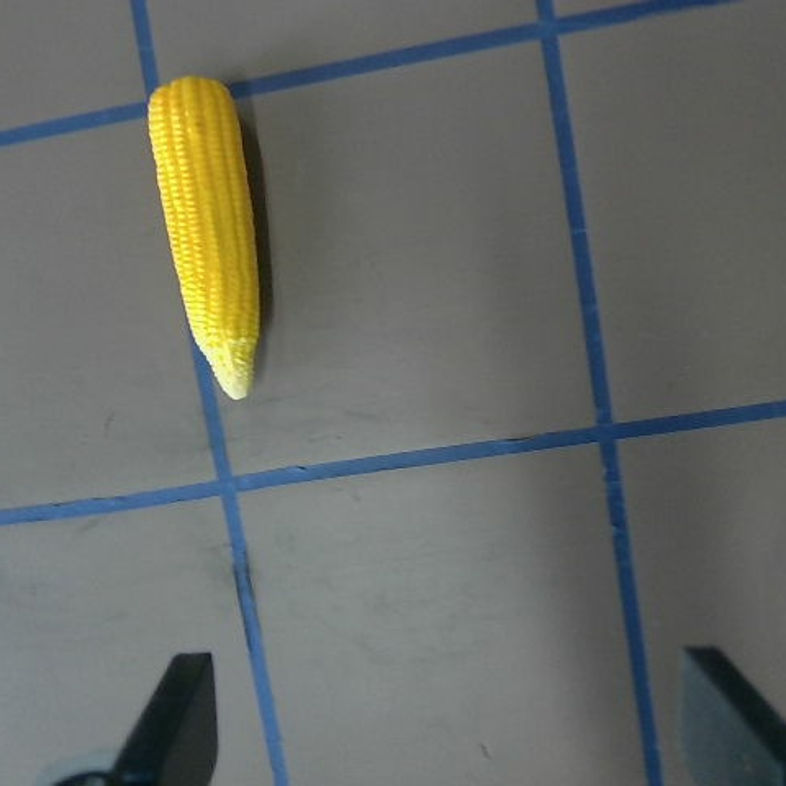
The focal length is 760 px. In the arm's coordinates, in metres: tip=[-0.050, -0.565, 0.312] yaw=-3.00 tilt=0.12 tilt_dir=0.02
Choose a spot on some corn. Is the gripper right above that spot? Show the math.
Corn: pixel (192, 121)
Spot straight below the gripper: (459, 442)
Offset right in the image ≈ -0.148 m
Offset up in the image ≈ 0.187 m
Image right, in the arm's axes = (cos(yaw), sin(yaw)) = (cos(-3.00), sin(-3.00)) = (-0.990, -0.141)
Image up, in the arm's axes = (-sin(yaw), cos(yaw)) = (0.141, -0.990)
Move = offset right · image right + offset up · image up = -0.148 · (-0.990, -0.141) + 0.187 · (0.141, -0.990) = (0.173, -0.164) m
Goal = tip + move = (-0.050, -0.565) + (0.173, -0.164) = (0.123, -0.729) m
Distance to move = √(0.173² + (-0.164)²) = 0.238 m
Lined up (within 0.02 m)? 0.238 ≥ 0.02, so no
